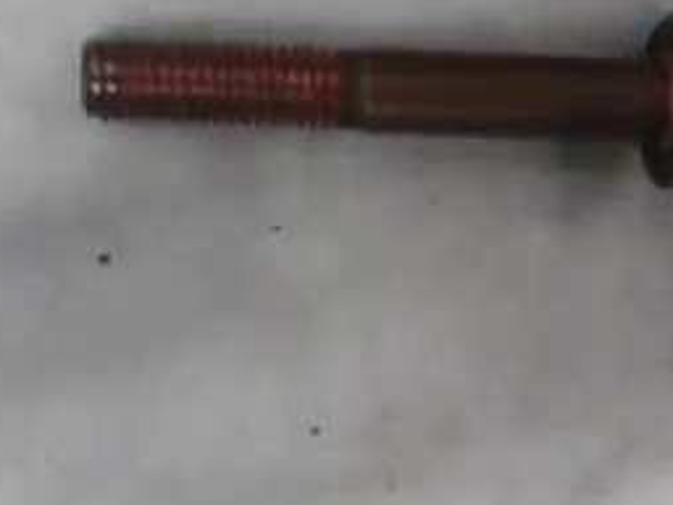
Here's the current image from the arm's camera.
The copper-coloured bolt @ (411, 88) sits 142 mm from the camera.
The camera is separated from pixel (379, 161) by 154 mm.
The estimated depth of pixel (174, 172) from the camera is 150 mm.
Pixel (148, 111) has a depth from the camera of 141 mm.
The distance from the camera to pixel (453, 64) is 143 mm.
The distance between the lens and pixel (374, 401) is 163 mm.
